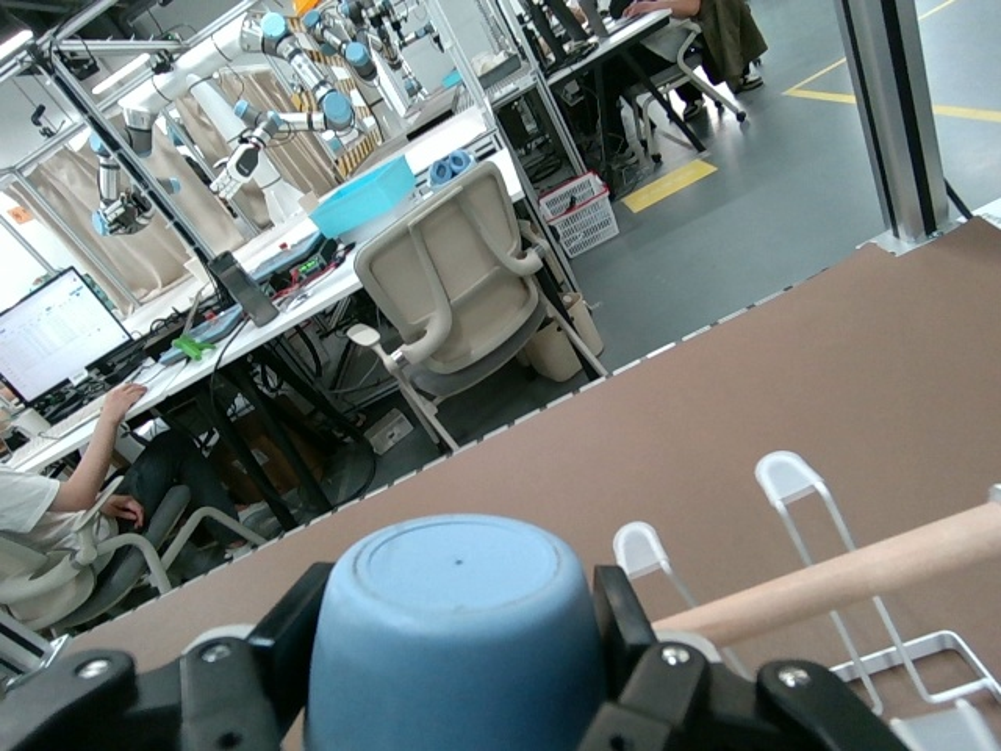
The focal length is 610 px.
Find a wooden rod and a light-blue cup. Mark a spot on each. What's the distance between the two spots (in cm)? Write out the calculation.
Wooden rod: pixel (961, 540), depth ~ 16.8 cm
Light-blue cup: pixel (457, 632), depth ~ 10.8 cm
Difference across the image ~ 13.6 cm
Depth difference = 16.8 - 10.8 = 6.0 cm
Total distance = sqrt(difference across the image**2 + depth difference**2) = sqrt(13.6**2 + 6.0**2) = 14.9 cm
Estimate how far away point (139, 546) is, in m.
1.763
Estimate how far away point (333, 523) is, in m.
0.678
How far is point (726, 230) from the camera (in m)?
2.460
